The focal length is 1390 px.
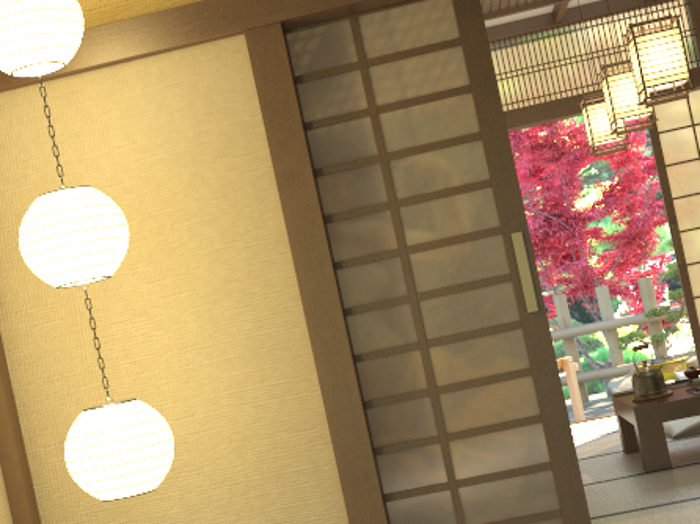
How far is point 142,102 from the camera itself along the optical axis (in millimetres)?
5232

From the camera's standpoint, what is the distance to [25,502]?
5.13 metres

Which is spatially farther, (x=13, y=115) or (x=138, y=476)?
(x=13, y=115)

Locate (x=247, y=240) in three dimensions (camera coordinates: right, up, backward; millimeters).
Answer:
(-385, 78, -5192)

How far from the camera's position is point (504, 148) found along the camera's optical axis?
5.25 meters

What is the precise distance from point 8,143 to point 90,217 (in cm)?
103

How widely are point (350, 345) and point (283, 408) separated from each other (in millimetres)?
345

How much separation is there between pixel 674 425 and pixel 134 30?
4.65 meters

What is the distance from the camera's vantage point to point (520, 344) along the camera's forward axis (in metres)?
5.24

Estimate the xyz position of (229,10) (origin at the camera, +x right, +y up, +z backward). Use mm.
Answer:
(-442, 921, -5145)

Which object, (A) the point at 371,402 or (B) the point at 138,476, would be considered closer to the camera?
(B) the point at 138,476

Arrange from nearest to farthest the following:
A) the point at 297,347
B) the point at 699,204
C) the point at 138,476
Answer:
the point at 138,476, the point at 297,347, the point at 699,204

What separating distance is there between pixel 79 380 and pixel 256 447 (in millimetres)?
723

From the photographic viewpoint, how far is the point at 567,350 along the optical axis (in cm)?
1306

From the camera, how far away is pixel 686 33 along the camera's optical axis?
10399 mm

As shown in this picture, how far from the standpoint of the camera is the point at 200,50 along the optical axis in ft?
17.1

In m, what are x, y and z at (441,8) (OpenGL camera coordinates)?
(0.34, 0.95, -5.29)

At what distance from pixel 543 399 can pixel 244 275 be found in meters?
1.21

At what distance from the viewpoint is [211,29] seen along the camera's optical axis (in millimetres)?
5151

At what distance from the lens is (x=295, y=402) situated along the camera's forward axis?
5161mm

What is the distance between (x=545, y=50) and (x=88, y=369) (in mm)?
6106

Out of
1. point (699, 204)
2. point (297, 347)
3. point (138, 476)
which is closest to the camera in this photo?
point (138, 476)

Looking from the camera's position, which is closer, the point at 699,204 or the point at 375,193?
the point at 375,193
